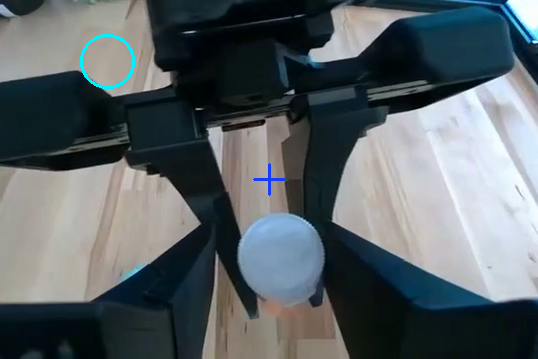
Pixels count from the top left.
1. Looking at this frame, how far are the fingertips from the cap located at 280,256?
My estimate: 1.1 centimetres.
